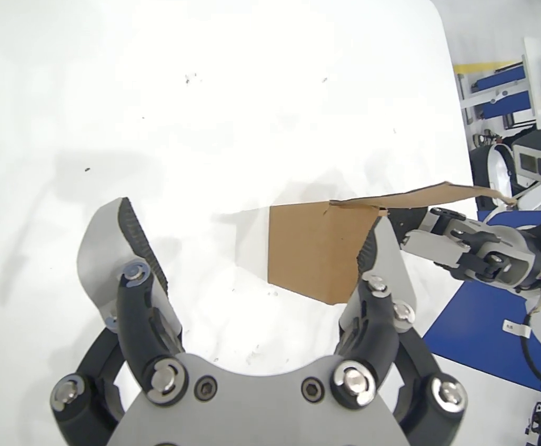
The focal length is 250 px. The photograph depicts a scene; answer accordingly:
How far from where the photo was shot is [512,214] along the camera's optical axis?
0.879m

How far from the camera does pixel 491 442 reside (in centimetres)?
307.1

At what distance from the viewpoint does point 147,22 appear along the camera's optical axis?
188 mm

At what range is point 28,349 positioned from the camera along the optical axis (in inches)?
5.95

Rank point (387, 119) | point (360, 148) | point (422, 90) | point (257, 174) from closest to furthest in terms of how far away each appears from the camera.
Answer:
point (257, 174), point (360, 148), point (387, 119), point (422, 90)

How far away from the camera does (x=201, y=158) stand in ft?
0.719

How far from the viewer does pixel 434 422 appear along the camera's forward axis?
0.214 feet

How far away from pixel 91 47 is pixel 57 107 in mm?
54

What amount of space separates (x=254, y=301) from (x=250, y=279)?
0.023 metres

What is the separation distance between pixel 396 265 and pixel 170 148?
0.185 m

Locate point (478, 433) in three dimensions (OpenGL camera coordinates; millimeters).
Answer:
(2357, -2389, -2732)

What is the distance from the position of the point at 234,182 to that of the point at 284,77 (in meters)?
0.136

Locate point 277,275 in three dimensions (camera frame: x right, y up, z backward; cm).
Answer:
(0.7, -5.1, -24.9)

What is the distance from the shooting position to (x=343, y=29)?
0.325 m

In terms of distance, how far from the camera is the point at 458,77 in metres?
2.325

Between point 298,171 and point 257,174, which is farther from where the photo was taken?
point 298,171

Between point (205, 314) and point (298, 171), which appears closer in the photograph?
point (205, 314)

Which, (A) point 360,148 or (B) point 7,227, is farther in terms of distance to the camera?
(A) point 360,148

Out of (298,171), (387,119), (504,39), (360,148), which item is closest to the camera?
(298,171)

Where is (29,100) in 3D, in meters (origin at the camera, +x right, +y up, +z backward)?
(-0.161, 0.081, -0.148)

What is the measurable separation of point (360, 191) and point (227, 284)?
0.740 feet

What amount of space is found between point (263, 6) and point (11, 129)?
0.259 m

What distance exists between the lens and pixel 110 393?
77mm
